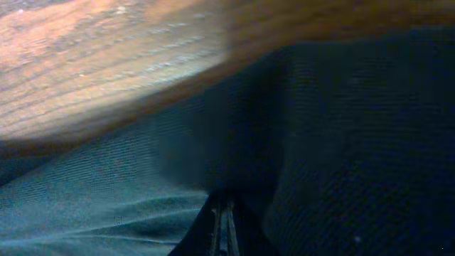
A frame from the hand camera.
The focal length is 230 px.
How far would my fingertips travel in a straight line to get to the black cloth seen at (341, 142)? around 5.4 cm
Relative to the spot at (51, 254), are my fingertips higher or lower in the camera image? higher
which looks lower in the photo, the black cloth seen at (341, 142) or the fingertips the fingertips
